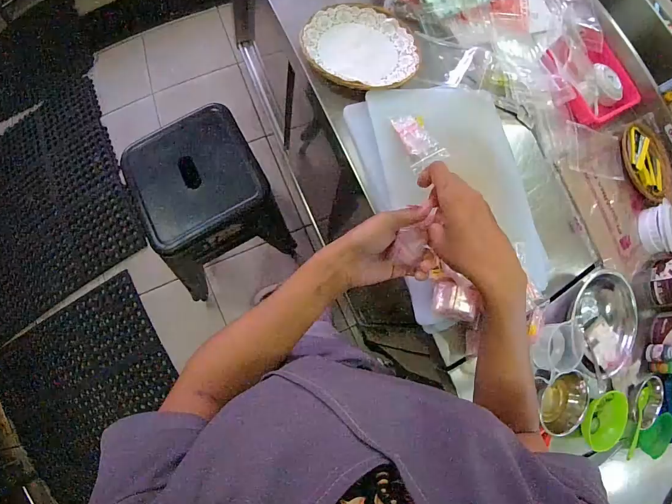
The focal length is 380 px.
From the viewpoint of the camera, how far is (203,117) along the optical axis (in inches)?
32.71

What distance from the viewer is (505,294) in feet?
1.01

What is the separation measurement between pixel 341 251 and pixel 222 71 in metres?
1.57

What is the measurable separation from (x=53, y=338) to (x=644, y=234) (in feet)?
6.40

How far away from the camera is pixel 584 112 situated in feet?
1.95

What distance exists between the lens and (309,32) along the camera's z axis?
0.54 m

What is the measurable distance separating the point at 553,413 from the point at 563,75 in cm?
63.3

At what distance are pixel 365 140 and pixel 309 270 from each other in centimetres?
25.0

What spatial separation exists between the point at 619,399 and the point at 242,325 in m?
0.65

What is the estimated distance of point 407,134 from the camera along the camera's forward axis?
50.9 centimetres

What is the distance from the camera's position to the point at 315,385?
265 mm

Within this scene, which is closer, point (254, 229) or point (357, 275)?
point (357, 275)

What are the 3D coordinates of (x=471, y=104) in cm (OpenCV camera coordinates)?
(21.8, -23.7, 54.5)

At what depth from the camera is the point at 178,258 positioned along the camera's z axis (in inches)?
33.45

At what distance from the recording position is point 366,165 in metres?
0.52

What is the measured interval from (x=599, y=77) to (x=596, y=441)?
746 mm

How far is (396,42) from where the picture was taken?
57.7 cm

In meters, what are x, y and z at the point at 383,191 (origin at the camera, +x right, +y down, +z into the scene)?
(0.065, -0.084, 0.515)

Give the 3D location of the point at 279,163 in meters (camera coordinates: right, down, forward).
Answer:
(-0.211, -0.327, 1.361)
